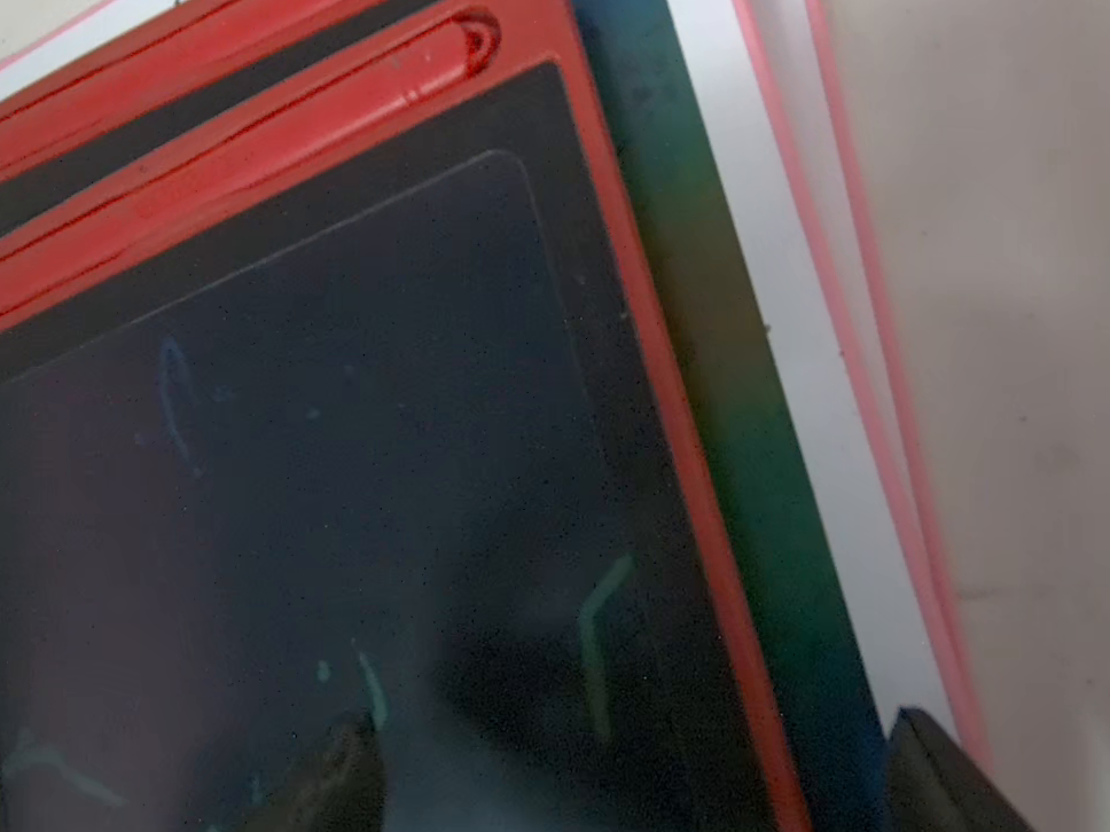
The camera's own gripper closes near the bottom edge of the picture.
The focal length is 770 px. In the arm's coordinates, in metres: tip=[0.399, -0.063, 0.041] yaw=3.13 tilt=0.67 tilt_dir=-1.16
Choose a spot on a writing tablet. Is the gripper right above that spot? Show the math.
Writing tablet: at (313, 469)
Going straight down, the gripper lands at: (659, 752)
Error right in the image: about -0.055 m
Error up in the image: about 0.033 m
Image right, in the arm's axes = (cos(yaw), sin(yaw)) = (cos(3.13), sin(3.13)) = (-1.000, 0.012)
Image up, in the arm's axes = (-sin(yaw), cos(yaw)) = (-0.012, -1.000)
Move = error right * image right + error up * image up = -0.055 * (-1.000, 0.012) + 0.033 * (-0.012, -1.000) = (0.055, -0.034) m
Goal = tip + move = (0.399, -0.063) + (0.055, -0.034) = (0.454, -0.097) m
Distance to move = sqrt(0.055^2 + (-0.034)^2) = 0.065 m
Lined up (within 0.02 m)? 0.065 >= 0.02, so no
